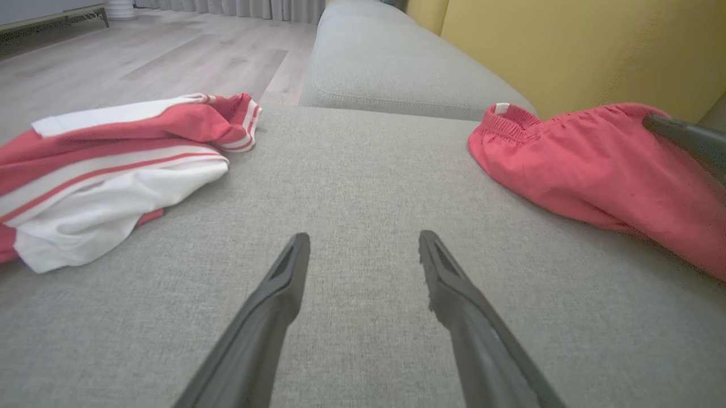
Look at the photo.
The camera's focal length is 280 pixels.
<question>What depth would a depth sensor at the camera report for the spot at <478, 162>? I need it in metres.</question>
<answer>0.295 meters</answer>
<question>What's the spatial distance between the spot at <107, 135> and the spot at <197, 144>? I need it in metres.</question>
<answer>0.065 meters</answer>
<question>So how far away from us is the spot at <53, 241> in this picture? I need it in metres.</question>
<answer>0.154 meters</answer>
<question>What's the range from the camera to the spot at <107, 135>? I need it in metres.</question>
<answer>0.179 meters</answer>
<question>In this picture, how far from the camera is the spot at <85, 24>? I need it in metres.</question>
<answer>2.118 meters</answer>
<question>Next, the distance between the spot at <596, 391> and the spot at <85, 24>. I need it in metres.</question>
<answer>3.545 meters</answer>
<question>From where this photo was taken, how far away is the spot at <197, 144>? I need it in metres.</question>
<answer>0.237 meters</answer>
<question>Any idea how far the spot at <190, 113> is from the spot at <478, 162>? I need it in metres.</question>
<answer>0.278 meters</answer>
